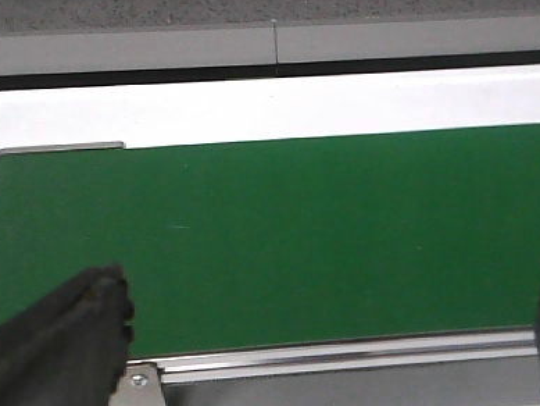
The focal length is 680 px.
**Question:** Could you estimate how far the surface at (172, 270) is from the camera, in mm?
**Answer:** 357 mm

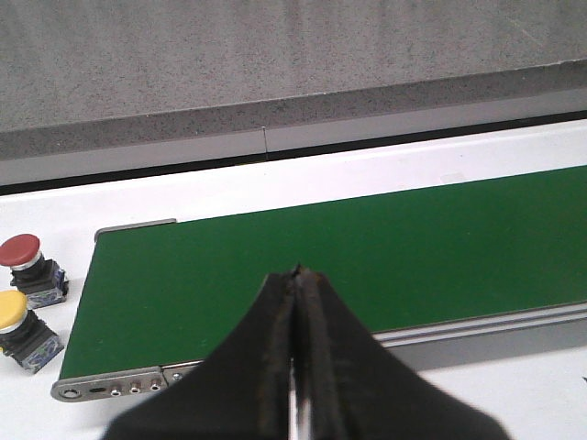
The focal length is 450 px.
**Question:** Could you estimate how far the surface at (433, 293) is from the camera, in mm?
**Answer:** 358 mm

